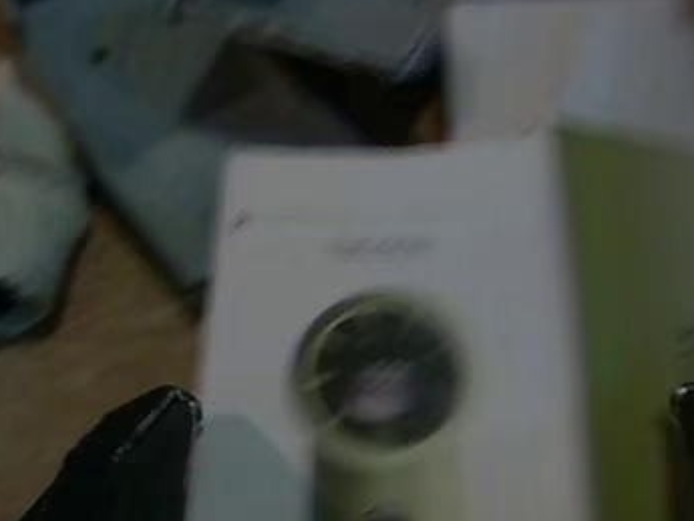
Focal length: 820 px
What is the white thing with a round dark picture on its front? It looks like a printed product box.
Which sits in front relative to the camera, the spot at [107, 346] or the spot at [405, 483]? The spot at [405, 483]
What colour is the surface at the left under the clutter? It is brown.
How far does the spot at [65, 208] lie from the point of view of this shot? About 6.6 inches
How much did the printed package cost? I can't tell its price from the photo.
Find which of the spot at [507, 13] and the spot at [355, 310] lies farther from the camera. The spot at [507, 13]
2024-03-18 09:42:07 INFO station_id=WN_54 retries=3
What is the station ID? WN_54
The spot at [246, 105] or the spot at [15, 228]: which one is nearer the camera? The spot at [15, 228]
